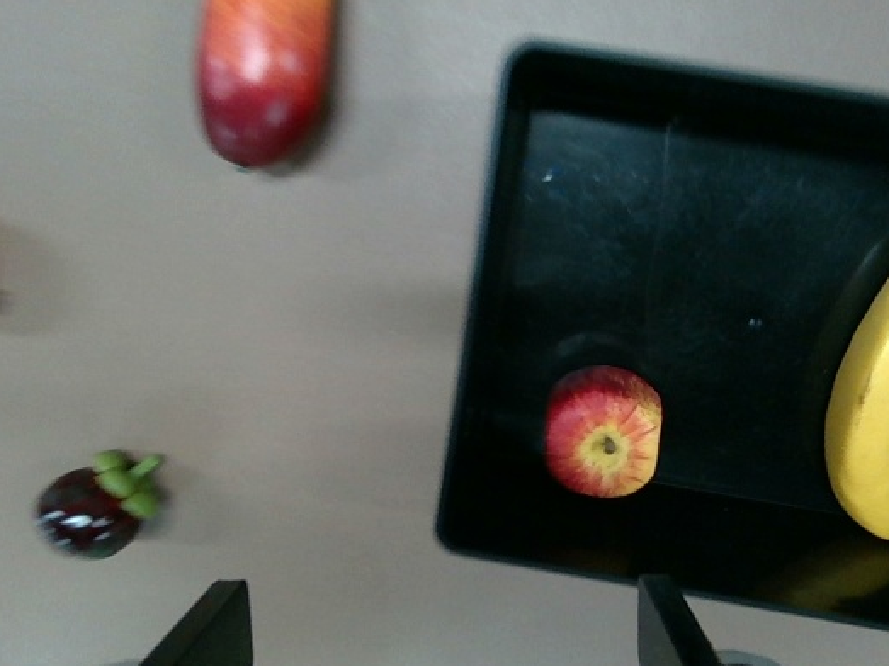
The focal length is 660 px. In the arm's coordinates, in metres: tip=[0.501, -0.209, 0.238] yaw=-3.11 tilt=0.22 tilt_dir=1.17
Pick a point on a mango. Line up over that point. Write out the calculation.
Mango: at (264, 39)
Going straight down, the gripper lands at: (509, 332)
Gap right in the image ≈ -0.113 m
Gap up in the image ≈ 0.160 m
Image right, in the arm's axes = (cos(yaw), sin(yaw)) = (cos(-3.11), sin(-3.11)) = (-1.000, -0.032)
Image up, in the arm's axes = (-sin(yaw), cos(yaw)) = (0.032, -1.000)
Move = gap right · image right + gap up · image up = -0.113 · (-1.000, -0.032) + 0.160 · (0.032, -1.000) = (0.118, -0.156) m
Target = tip + move = (0.501, -0.209) + (0.118, -0.156) = (0.619, -0.365) m
Length of the move = √(0.118² + (-0.156)²) = 0.196 m
Already lined up (within 0.02 m)? 0.196 ≥ 0.02, so no
